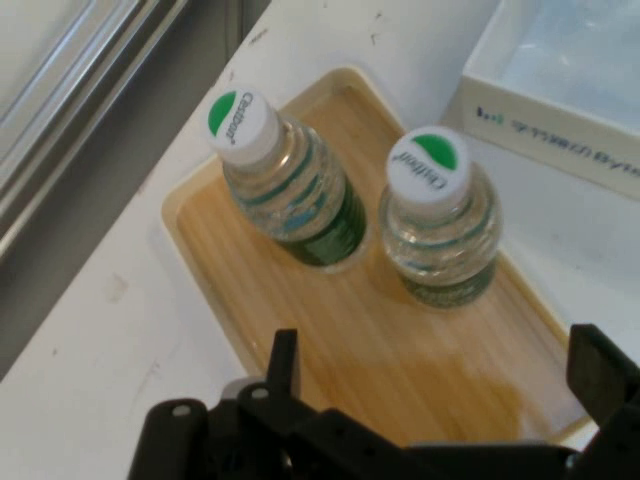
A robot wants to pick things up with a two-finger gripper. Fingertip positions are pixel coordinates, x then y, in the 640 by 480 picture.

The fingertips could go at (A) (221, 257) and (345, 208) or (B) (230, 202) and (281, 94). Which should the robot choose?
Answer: B

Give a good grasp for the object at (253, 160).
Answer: [[201, 179], [319, 130]]

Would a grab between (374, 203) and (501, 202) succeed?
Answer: Yes

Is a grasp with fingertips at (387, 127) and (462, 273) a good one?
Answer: Yes

